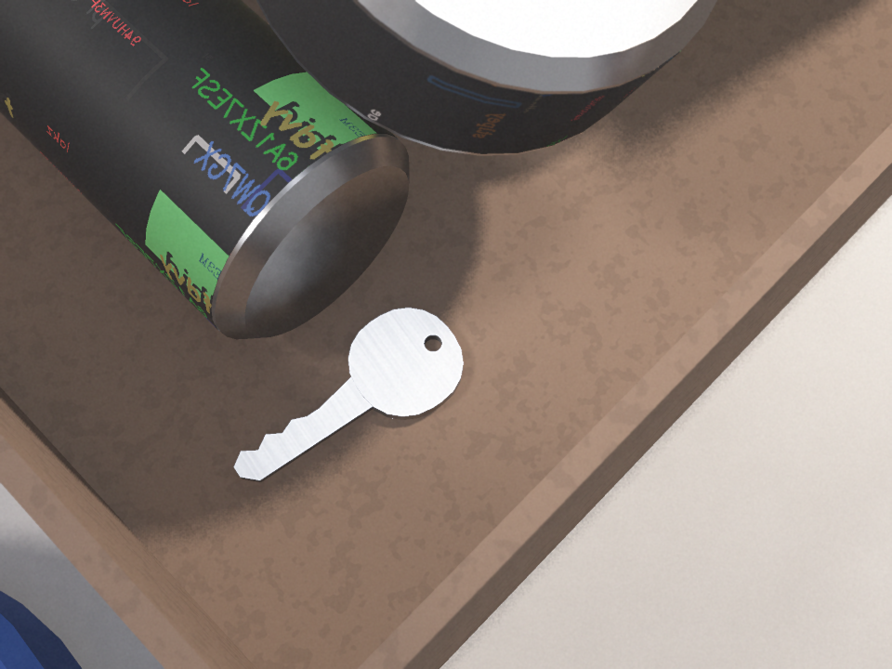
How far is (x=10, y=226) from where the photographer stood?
25.7 centimetres

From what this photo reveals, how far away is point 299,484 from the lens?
23.6cm

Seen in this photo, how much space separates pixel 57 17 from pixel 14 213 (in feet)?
0.19

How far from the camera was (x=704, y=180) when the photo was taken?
262 mm

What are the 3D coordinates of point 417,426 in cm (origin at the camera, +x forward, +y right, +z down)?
(24.0, -0.6, 2.0)

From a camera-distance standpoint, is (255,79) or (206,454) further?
(206,454)

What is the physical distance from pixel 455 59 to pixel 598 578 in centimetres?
11.5

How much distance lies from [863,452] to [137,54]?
6.74 inches

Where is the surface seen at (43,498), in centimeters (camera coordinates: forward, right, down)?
(16.2, -5.8, 2.4)

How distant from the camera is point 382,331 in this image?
9.64 inches

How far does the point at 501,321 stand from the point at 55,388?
99 mm

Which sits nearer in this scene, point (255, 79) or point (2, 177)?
point (255, 79)

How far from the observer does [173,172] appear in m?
0.21

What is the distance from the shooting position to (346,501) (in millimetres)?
234

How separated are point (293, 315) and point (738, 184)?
0.11 m

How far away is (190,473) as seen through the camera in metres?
0.24

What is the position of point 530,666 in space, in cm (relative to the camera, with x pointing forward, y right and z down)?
(22.6, 1.7, 6.7)

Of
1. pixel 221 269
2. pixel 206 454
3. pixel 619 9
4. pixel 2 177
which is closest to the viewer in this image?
pixel 619 9

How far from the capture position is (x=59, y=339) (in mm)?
247

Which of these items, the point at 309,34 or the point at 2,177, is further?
the point at 2,177

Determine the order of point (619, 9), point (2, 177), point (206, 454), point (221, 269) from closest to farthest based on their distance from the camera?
1. point (619, 9)
2. point (221, 269)
3. point (206, 454)
4. point (2, 177)

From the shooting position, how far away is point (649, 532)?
0.772ft

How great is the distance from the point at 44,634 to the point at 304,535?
0.175 feet
